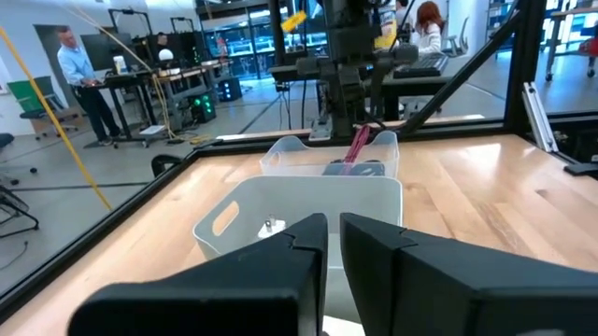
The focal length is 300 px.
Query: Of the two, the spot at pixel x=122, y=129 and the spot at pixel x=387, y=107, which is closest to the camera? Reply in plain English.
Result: From the camera's viewpoint, the closer of the spot at pixel x=122, y=129 and the spot at pixel x=387, y=107 is the spot at pixel x=387, y=107.
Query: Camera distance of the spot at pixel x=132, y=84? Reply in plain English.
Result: The distance between the camera and the spot at pixel x=132, y=84 comes out to 3.47 metres.
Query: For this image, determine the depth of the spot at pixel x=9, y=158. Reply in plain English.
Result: The distance between the camera and the spot at pixel x=9, y=158 comes out to 4.00 metres.
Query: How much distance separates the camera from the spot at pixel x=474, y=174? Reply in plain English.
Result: In camera coordinates, the spot at pixel x=474, y=174 has a depth of 0.49 metres.
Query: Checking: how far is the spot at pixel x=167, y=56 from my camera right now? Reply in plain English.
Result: The distance from the camera to the spot at pixel x=167, y=56 is 3.79 metres.
